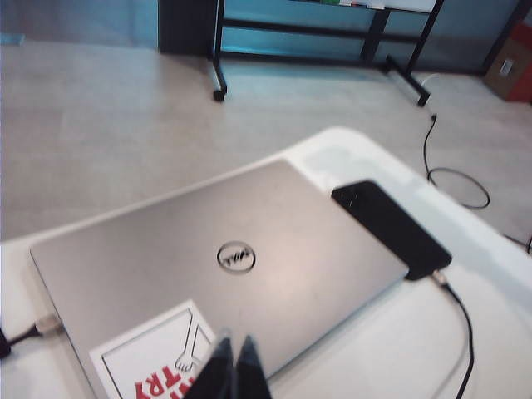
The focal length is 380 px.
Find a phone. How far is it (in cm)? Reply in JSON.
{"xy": [362, 199], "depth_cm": 51.6}
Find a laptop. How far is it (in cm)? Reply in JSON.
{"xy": [276, 265], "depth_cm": 39.6}
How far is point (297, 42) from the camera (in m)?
2.439
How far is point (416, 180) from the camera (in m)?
0.592
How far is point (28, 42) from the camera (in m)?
2.060
